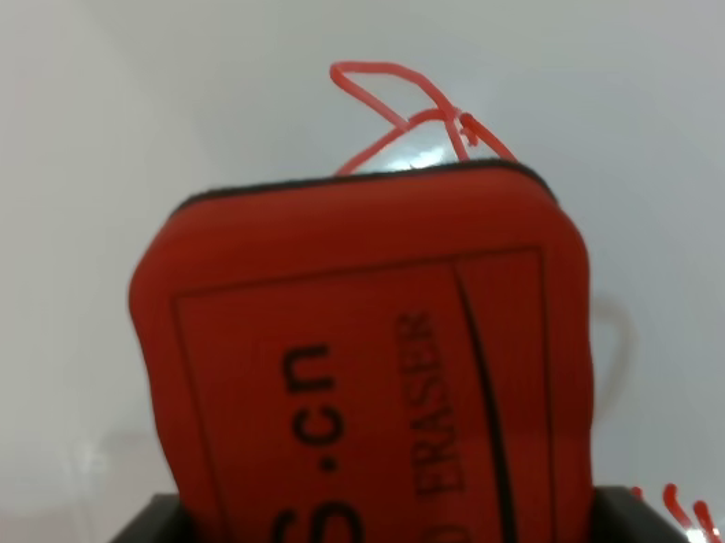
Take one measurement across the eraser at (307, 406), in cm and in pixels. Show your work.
Actual span ≈ 5.6 cm
Edge pixels: (154, 406), (591, 406)
Apparent span = 591 - 154 = 437 px
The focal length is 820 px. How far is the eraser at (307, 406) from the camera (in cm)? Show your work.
Distance = focal length · actual span / apparent span = 820 · 5.6 / 437 = 10.5 cm
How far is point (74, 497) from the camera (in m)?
0.25
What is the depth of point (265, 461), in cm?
10.7
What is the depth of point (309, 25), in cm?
22.8
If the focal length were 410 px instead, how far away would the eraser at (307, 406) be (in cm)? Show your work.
Distance = focal length · actual span / apparent span = 410 · 5.6 / 437 = 5.3 cm
